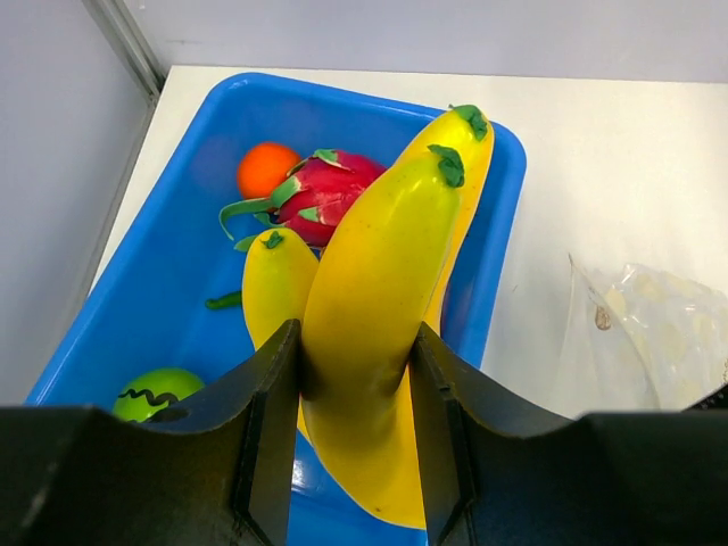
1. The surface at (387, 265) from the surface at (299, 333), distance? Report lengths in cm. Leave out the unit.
3.8
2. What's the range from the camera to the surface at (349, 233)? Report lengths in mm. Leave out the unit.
117
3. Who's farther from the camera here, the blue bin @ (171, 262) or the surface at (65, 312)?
surface at (65, 312)
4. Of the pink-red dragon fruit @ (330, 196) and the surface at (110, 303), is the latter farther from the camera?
nope
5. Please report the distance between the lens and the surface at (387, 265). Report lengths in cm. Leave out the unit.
11.3
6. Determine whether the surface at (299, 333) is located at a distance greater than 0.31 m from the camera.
nope
